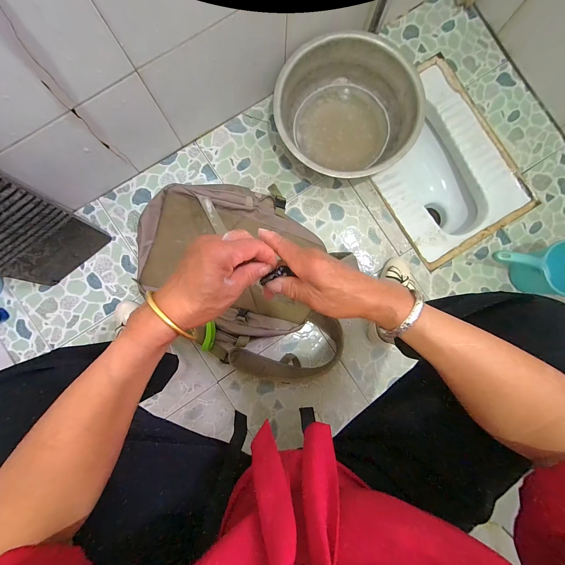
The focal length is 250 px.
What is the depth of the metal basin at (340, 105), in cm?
65.7
